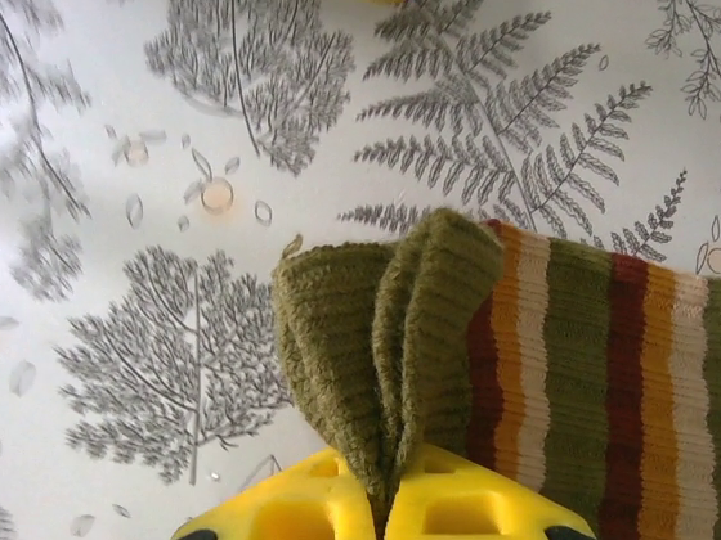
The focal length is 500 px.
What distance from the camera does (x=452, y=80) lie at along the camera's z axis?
149 millimetres

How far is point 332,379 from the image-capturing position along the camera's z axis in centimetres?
8.3

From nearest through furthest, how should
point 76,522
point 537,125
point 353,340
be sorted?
point 353,340 < point 76,522 < point 537,125

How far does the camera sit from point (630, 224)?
14.3 cm

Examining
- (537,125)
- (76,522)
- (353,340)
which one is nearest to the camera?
(353,340)

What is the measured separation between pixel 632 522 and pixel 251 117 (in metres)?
0.147

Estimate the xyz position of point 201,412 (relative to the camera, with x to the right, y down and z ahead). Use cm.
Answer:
(-4.1, 3.7, 13.0)

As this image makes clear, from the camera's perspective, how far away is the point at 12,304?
0.134 meters

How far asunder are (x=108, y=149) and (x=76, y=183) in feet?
0.042

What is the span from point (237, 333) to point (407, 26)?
4.08 inches

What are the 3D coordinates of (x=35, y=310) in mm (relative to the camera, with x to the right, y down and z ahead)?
(-86, 11, 134)

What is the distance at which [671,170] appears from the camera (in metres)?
0.146

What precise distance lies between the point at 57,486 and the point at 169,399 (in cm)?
3.4

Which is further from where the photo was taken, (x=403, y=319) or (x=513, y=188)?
(x=513, y=188)

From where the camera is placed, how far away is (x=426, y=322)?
93 mm

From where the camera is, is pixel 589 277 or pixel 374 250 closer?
pixel 374 250

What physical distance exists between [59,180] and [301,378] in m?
0.101

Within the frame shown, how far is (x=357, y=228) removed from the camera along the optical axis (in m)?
0.140

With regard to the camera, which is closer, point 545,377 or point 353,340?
point 353,340

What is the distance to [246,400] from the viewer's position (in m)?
0.131

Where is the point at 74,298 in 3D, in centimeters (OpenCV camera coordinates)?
(-7.6, 0.8, 13.4)

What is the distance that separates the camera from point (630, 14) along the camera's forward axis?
15.6 centimetres

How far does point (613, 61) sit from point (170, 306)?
0.149 metres
